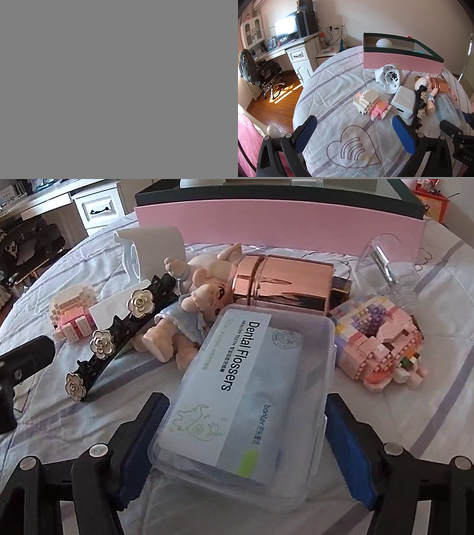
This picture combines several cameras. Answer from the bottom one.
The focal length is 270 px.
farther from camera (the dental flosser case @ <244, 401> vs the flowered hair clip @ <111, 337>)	the flowered hair clip
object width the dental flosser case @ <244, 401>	5.8 cm
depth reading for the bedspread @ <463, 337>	13.7 cm
